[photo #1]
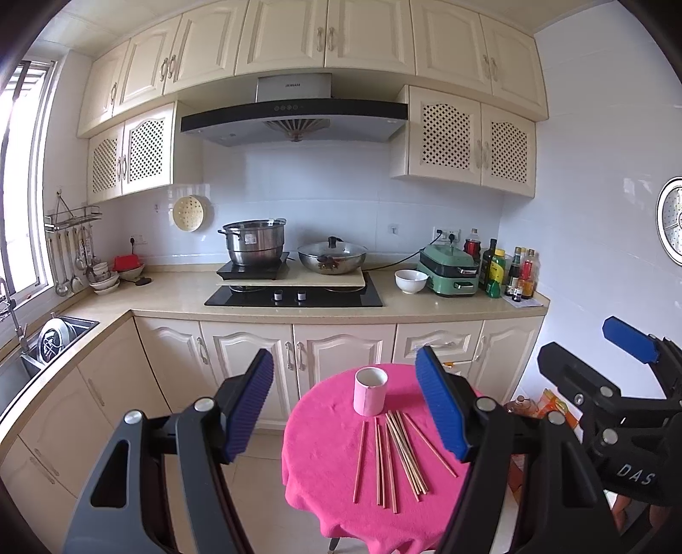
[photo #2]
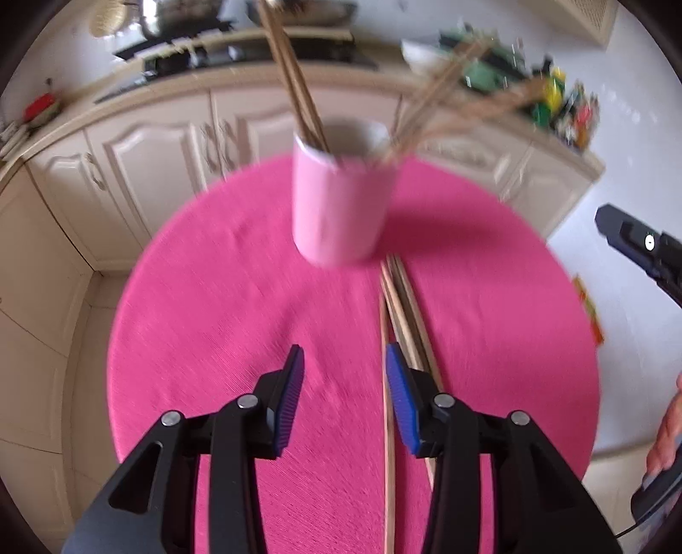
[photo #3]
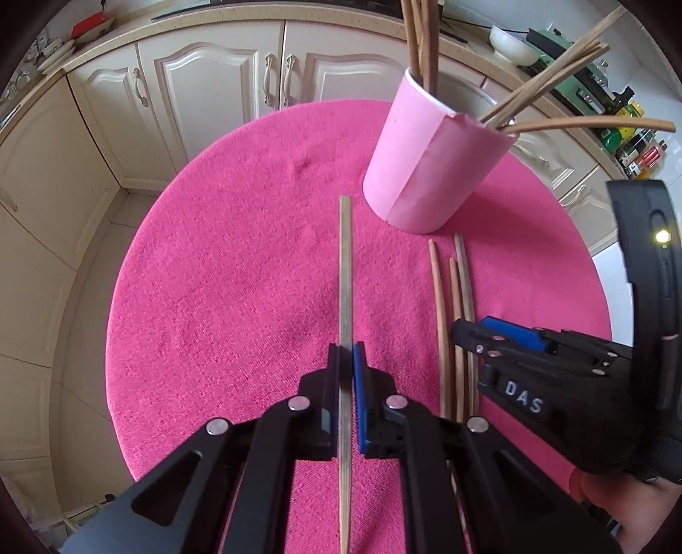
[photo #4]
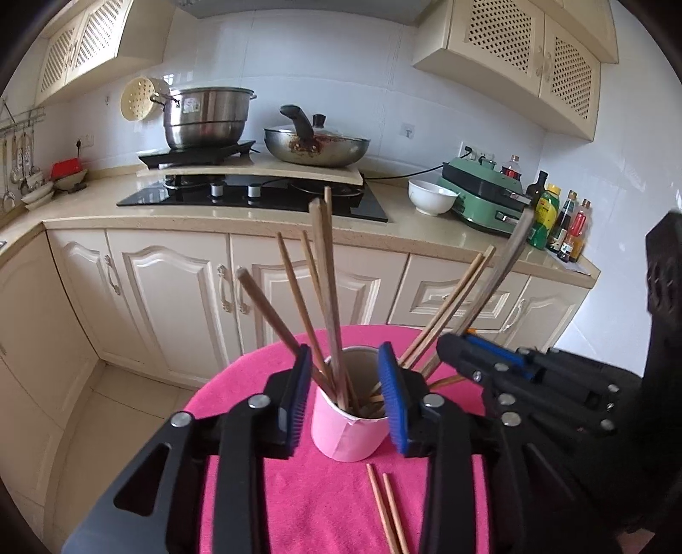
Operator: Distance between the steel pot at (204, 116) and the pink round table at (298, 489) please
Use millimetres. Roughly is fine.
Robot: Estimated: 825 mm.
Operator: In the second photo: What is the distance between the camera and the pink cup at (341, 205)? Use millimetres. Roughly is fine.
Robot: Approximately 175 mm.
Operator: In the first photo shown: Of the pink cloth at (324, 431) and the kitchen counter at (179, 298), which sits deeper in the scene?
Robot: Looks like the kitchen counter.
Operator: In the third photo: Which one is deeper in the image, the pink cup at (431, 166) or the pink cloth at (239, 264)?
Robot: The pink cloth lies farther out.
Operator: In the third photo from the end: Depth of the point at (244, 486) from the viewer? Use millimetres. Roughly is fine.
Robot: The depth is 45 mm.
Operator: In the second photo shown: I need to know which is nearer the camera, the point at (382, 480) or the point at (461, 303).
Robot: Closer: the point at (382, 480)
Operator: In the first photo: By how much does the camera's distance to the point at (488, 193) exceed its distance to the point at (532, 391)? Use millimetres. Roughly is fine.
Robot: Approximately 331 mm.
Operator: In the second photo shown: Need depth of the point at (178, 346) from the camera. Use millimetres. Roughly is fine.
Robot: 178 mm.
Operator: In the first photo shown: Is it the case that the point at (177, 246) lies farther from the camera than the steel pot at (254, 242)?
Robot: yes
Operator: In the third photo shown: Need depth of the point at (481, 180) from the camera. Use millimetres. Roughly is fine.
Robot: It's roughly 149 mm from the lens.
